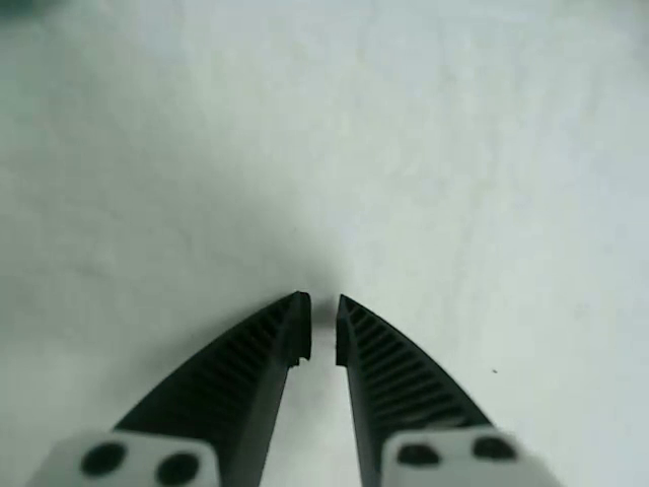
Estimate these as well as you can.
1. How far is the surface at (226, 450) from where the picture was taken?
7.9 cm
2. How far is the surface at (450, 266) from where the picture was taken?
12.8 cm
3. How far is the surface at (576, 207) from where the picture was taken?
13.1 cm
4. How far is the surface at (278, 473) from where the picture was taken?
13.0 cm
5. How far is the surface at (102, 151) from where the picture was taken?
11.2 cm
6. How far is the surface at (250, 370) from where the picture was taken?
9.8 cm
